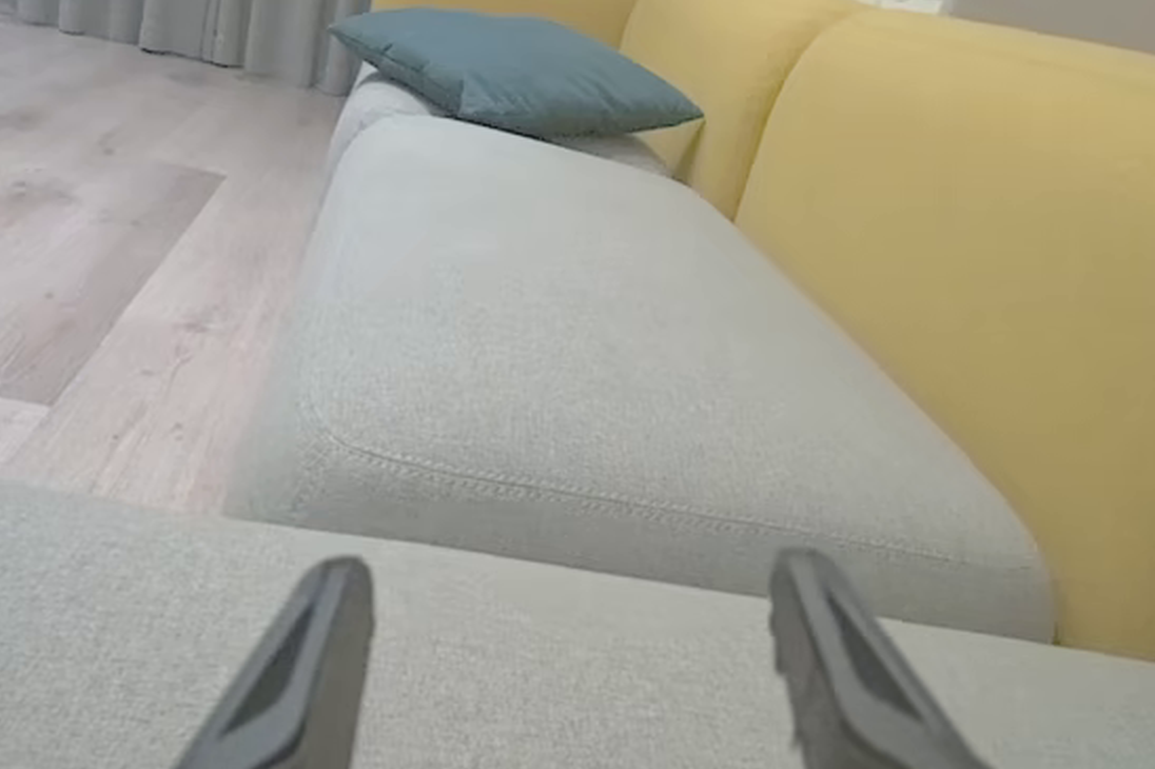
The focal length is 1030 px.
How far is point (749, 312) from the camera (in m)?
0.963
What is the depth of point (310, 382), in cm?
66.5
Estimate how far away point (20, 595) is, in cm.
35.5
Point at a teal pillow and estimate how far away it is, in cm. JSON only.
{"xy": [513, 74], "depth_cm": 159.0}
